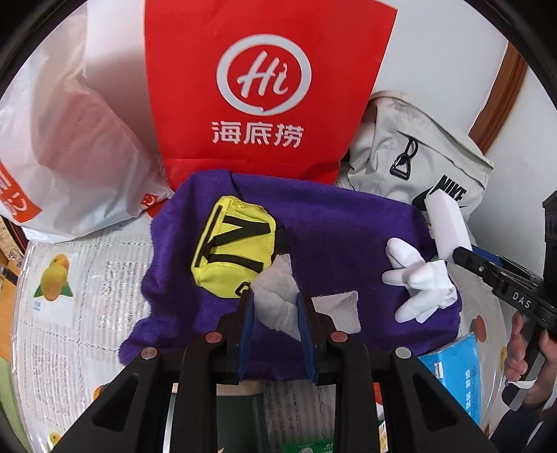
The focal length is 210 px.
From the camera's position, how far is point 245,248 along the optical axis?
0.201 m

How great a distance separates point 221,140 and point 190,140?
34 mm

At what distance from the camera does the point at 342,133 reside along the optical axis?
20.9 cm

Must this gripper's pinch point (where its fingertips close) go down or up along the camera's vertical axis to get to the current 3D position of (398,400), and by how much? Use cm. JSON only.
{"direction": "down", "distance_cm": 1.7}

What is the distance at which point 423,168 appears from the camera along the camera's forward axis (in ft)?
0.804

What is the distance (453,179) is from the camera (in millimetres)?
246

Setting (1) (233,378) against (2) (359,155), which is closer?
(1) (233,378)

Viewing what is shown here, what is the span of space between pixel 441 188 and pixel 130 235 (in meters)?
0.443

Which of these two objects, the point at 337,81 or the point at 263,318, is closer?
the point at 263,318

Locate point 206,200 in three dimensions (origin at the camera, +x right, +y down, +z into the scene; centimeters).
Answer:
(-7.6, -4.7, 22.9)

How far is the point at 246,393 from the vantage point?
0.353 feet

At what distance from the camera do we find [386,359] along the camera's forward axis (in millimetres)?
67

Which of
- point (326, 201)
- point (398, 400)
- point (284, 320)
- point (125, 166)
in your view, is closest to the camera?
point (398, 400)

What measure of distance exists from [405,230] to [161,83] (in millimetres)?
354

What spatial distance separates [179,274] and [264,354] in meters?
0.103

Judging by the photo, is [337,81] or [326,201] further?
[326,201]

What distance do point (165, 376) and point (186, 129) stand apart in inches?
8.55

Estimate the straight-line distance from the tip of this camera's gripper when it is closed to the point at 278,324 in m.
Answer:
0.017

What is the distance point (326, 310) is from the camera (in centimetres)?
12.6

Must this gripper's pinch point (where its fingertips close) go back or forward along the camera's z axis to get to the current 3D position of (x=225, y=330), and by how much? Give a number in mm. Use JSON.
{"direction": "back", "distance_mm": 44}

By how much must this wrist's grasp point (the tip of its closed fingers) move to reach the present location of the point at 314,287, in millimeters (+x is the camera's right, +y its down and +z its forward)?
(41, 12, 88)

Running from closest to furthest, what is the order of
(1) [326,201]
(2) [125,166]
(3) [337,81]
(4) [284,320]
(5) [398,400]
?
(5) [398,400]
(4) [284,320]
(3) [337,81]
(2) [125,166]
(1) [326,201]

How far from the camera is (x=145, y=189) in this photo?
229 mm

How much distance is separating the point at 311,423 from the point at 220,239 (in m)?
0.200

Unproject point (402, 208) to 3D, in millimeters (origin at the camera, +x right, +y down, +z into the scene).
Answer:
(188, -50, 275)

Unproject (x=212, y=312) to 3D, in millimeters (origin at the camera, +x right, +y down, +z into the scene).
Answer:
(-58, 65, 186)

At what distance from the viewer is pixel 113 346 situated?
5.78 inches
